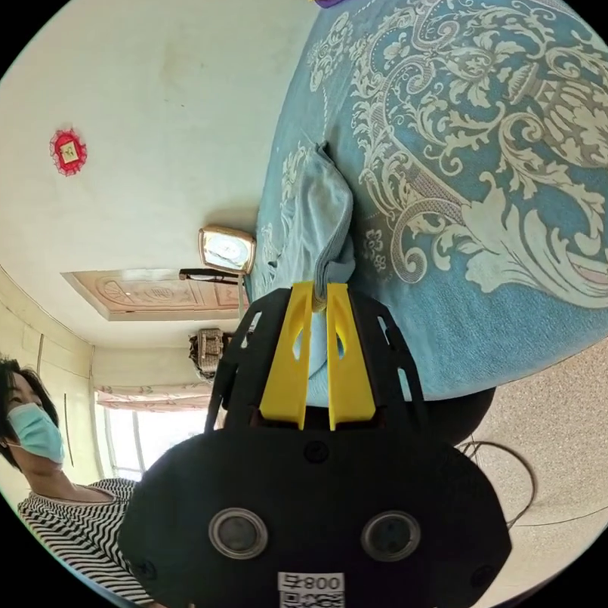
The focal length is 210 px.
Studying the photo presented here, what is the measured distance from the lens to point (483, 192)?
0.104 m

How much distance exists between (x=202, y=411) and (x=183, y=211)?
3.092 metres

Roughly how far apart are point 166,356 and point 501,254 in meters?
3.964

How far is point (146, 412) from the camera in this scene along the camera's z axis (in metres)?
2.738

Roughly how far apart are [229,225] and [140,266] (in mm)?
892

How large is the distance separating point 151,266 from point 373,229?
1792 mm

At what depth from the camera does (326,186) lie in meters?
0.320

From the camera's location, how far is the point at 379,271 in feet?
0.772

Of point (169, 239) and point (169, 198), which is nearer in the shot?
point (169, 198)

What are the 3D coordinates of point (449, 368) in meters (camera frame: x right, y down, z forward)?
(0.122, 0.057, 0.150)

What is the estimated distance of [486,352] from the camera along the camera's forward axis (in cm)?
11.8

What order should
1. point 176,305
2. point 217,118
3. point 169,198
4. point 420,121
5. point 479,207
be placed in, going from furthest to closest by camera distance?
point 176,305, point 169,198, point 217,118, point 420,121, point 479,207

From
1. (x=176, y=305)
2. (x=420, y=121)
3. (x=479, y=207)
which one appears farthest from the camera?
(x=176, y=305)

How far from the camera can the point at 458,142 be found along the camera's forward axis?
0.111 m

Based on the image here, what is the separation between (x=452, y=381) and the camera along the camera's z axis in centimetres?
15.1

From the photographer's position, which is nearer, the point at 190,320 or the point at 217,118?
the point at 217,118

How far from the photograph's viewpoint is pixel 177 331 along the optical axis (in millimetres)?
2687

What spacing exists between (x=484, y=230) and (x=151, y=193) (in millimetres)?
1379

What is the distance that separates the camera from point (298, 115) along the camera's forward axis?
493mm

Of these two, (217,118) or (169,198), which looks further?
(169,198)

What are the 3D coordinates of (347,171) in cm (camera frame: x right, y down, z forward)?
(6.8, -20.7, 28.9)

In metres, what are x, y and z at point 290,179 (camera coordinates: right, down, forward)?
(-0.046, -0.387, 0.592)

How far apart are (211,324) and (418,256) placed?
2.841 metres
